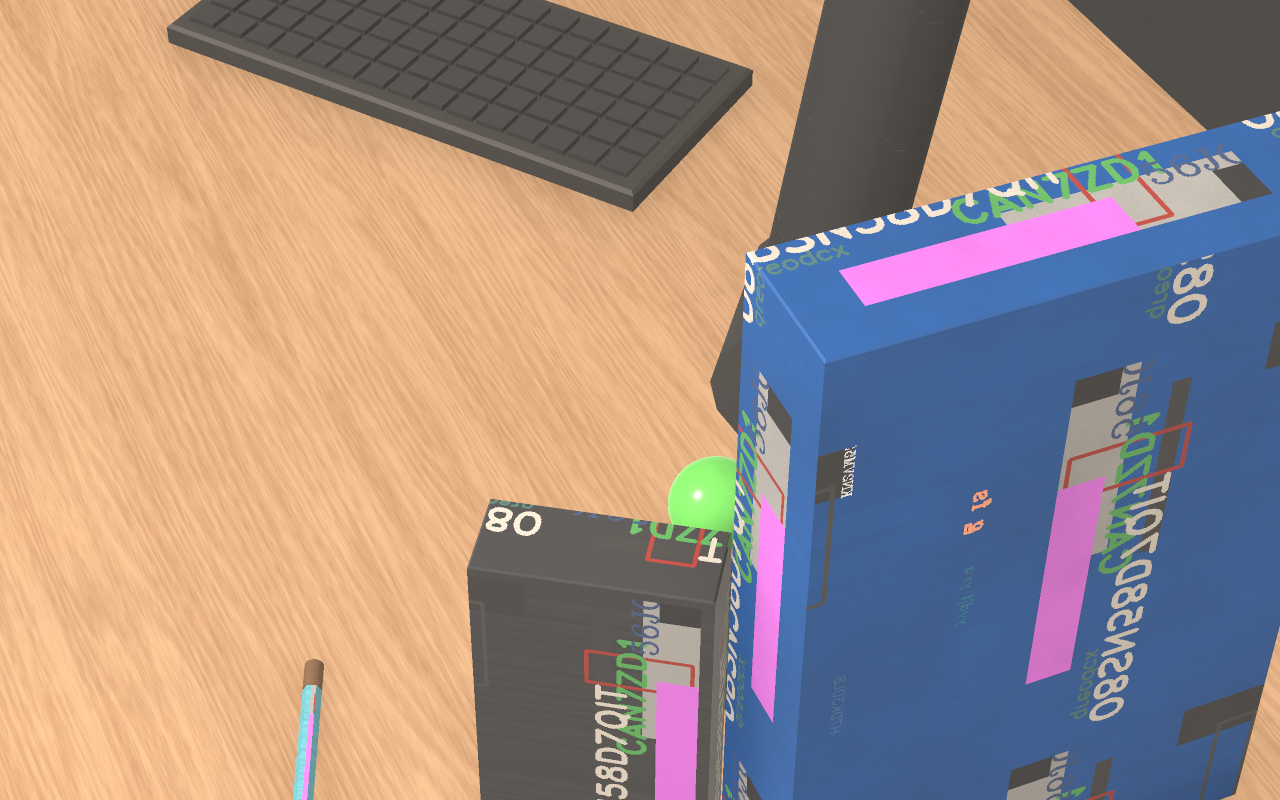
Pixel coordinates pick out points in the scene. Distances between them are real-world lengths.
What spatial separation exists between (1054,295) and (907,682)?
16.8 centimetres

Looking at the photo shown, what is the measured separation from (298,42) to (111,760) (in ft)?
1.61

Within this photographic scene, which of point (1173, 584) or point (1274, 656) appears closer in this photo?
point (1173, 584)

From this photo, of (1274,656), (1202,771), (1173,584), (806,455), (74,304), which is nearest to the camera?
(806,455)

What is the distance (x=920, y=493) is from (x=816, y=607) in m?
0.05

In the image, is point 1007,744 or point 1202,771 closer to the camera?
point 1007,744

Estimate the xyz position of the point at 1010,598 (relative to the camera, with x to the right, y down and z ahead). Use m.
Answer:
(0.128, 0.069, 0.866)

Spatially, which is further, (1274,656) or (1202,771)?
(1274,656)

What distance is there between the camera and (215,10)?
1398mm

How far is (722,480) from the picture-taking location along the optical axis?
108.8cm

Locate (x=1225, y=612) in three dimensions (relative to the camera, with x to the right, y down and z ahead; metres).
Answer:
(0.217, 0.079, 0.925)

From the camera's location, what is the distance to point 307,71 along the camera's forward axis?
4.463 ft

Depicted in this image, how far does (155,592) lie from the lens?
1.09m

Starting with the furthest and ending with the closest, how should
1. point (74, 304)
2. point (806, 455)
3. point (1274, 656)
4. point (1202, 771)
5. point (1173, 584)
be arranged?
point (74, 304) → point (1274, 656) → point (1202, 771) → point (1173, 584) → point (806, 455)

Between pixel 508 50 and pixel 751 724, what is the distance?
1.866 ft

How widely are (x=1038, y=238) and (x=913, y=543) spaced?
0.358 feet

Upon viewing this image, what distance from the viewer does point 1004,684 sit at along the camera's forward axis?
0.90 meters

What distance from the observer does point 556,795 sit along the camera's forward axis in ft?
3.07

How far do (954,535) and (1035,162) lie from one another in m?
0.54

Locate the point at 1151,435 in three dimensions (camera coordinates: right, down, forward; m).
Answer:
(0.171, 0.012, 0.838)

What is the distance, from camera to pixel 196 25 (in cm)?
139.2

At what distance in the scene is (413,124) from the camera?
133.7 cm

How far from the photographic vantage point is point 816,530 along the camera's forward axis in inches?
31.48
